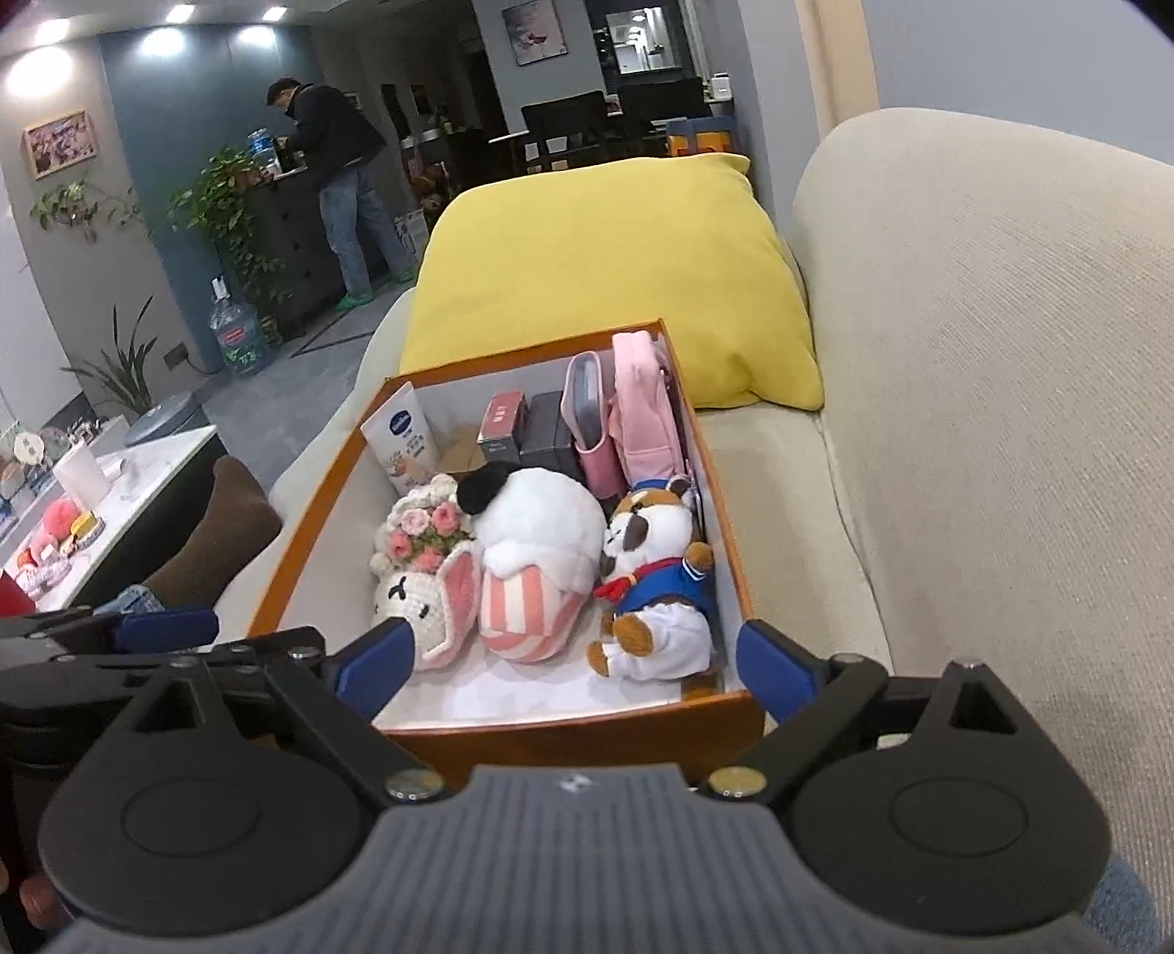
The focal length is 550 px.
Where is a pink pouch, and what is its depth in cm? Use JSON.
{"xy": [585, 402], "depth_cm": 34.7}
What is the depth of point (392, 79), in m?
3.726
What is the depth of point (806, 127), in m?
1.532
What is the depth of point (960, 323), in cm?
25.2
